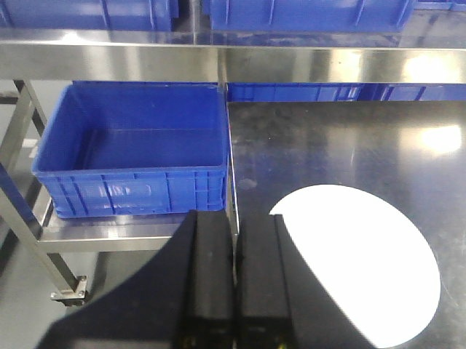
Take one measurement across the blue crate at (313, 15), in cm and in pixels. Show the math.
Actual span ≈ 28.5 cm
Edges: (210, 15), (409, 15)
Span in the image = 409 − 210 = 199 px
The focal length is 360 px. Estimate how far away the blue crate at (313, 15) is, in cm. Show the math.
Depth = focal length × actual span / span in the image = 360 × 28.5 / 199 = 51.6 cm
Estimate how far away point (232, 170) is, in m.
0.473
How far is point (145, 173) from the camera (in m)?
0.779
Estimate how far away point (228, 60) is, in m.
0.498
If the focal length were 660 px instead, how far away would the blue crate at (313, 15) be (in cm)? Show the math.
Depth = focal length × actual span / span in the image = 660 × 28.5 / 199 = 94.5 cm
